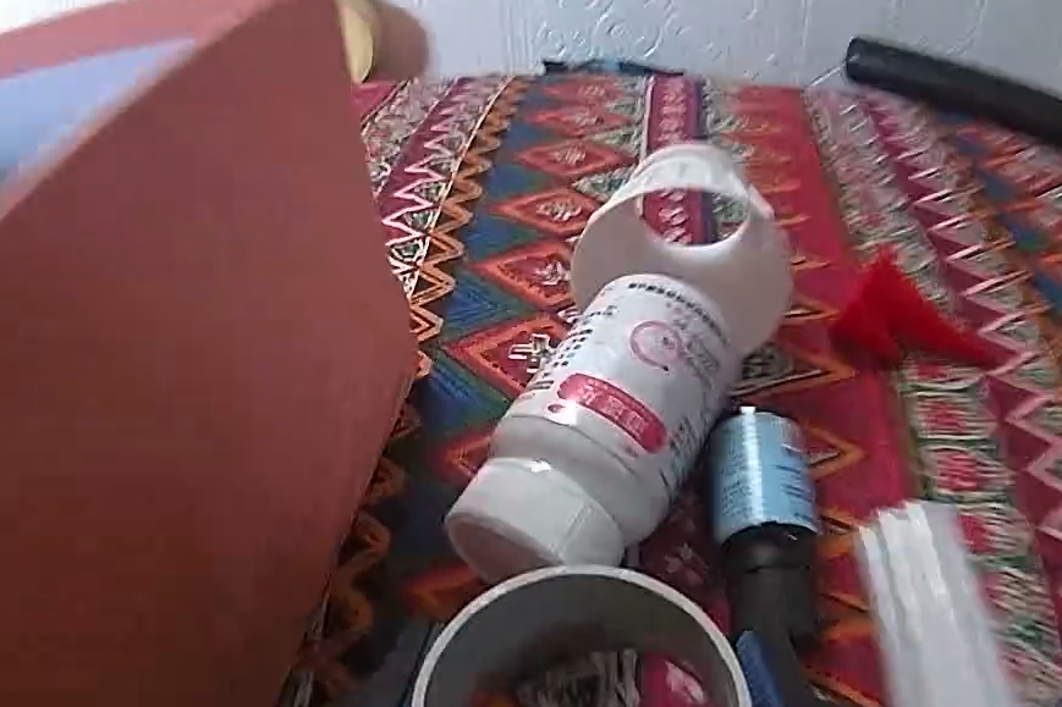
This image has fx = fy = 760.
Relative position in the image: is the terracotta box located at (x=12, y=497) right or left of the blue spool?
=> Left
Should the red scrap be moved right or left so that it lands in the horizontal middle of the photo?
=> Left
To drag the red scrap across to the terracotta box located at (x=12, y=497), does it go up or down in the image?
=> Down
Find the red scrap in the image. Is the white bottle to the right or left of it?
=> Left
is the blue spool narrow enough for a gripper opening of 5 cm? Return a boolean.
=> True
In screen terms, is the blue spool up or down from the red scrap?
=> Down
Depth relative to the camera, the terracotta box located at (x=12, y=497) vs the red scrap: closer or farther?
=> Closer
